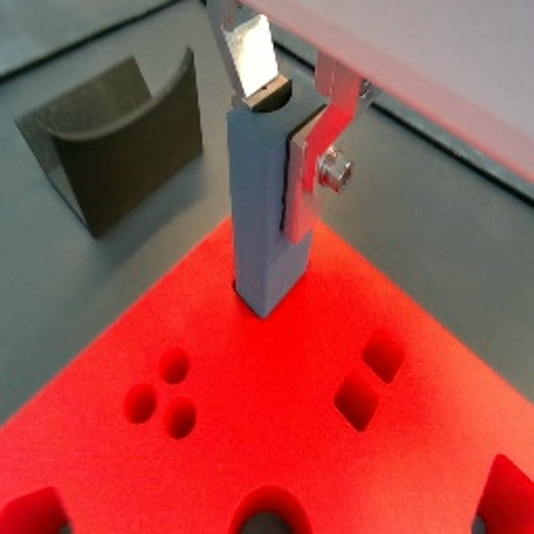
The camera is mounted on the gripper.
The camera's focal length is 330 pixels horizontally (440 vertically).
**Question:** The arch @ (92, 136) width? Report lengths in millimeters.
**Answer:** 141

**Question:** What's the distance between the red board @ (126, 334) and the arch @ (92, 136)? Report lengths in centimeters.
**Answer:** 12.1

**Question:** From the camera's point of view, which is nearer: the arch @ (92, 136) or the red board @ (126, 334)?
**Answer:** red board

